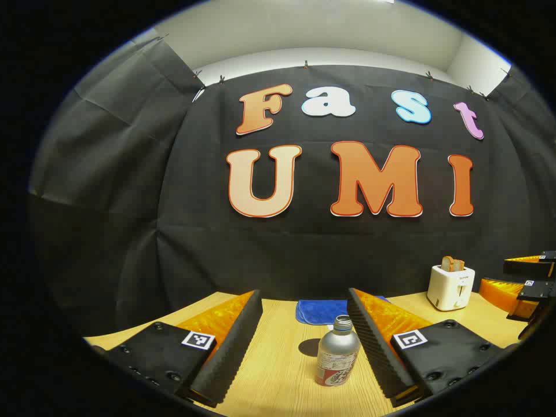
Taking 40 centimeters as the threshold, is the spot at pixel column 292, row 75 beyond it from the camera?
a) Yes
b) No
a
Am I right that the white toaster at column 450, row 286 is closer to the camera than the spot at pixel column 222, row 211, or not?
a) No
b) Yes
b
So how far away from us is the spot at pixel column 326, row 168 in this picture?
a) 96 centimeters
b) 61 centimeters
b
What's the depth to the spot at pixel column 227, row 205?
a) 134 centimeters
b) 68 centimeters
b
